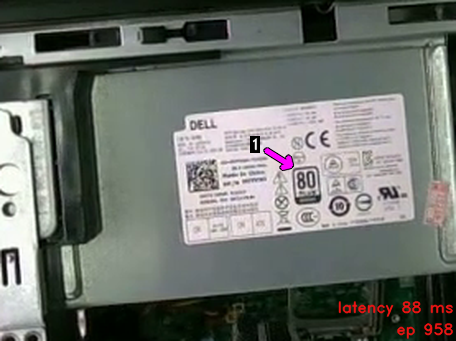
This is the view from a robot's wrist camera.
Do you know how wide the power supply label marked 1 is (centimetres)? 4.3 cm
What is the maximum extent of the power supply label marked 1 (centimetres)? 7.8 cm
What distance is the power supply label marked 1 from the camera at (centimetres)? 21.7 cm
